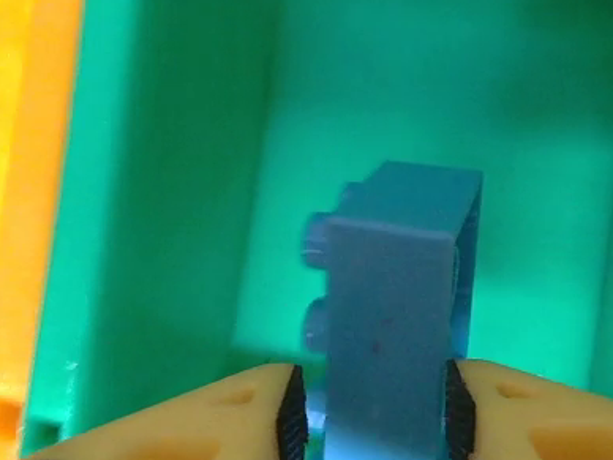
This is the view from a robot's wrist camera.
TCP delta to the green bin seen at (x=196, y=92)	1.5 inches to the left, 1.1 inches up, 2.1 inches forward.
